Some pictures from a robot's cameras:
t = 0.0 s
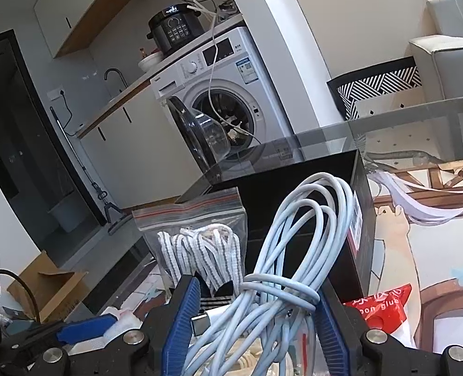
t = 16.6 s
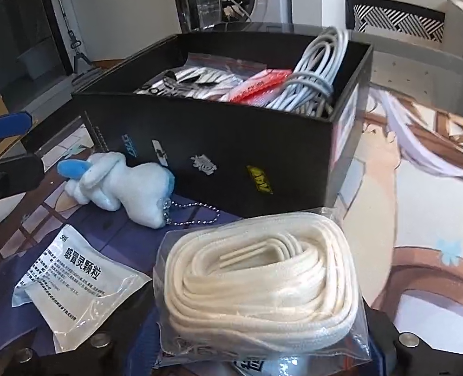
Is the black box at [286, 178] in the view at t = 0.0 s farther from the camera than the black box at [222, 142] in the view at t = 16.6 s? yes
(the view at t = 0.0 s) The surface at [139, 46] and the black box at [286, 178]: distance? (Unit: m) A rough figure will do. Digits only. 2.2
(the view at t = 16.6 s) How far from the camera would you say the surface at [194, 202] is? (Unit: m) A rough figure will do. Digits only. 0.2
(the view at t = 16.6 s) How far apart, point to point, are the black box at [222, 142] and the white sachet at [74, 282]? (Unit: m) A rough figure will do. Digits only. 0.1
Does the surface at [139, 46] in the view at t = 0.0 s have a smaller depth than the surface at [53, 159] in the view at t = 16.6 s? no
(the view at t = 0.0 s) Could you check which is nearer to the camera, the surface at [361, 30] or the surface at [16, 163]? surface at [361, 30]
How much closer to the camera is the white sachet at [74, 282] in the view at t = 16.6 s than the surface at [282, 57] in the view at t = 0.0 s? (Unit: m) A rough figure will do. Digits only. 1.0
